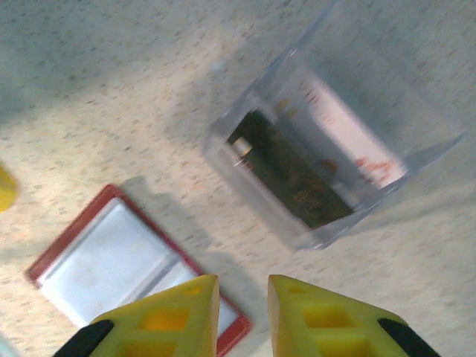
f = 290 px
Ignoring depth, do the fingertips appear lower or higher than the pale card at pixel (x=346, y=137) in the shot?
lower

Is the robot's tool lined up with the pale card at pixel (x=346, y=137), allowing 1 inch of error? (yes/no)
no

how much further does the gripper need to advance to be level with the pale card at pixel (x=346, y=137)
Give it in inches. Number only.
3.9

